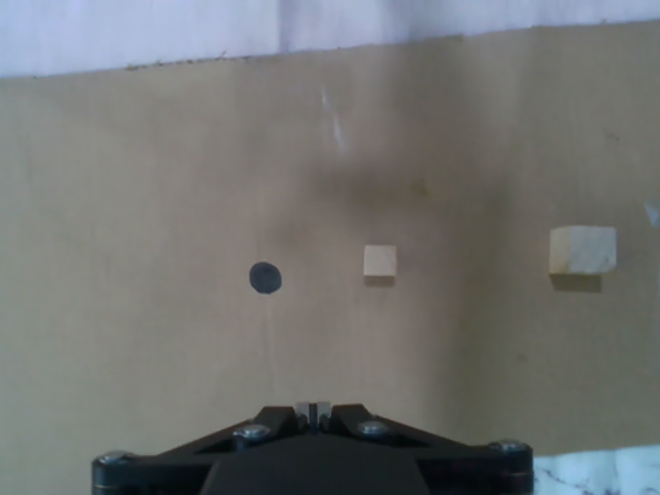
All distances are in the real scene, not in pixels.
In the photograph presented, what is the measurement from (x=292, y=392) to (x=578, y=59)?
12.00 inches

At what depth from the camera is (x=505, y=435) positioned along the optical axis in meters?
0.417

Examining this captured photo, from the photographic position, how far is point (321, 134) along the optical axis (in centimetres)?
43.0

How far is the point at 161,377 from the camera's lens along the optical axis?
41.5 cm

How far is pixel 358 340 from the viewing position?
16.52 inches

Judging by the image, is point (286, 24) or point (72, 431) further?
point (286, 24)

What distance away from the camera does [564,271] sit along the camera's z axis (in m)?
0.406

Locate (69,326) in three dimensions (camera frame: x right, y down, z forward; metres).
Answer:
(-0.174, 0.053, 0.416)

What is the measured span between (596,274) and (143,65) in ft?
1.128

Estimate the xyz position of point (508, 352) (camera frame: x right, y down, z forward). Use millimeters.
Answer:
(120, 71, 421)

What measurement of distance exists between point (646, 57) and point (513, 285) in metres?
0.188

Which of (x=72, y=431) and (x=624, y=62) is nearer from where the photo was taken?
(x=72, y=431)

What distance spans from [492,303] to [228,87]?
0.235m

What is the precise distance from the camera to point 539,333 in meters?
0.422

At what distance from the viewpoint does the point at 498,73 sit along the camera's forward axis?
17.20 inches

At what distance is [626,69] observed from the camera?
0.439 metres

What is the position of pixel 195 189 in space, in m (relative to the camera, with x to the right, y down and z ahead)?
(-0.092, -0.040, 0.425)

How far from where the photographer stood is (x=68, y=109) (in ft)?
1.402

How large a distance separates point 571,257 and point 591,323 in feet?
0.180

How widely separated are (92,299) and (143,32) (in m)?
0.189
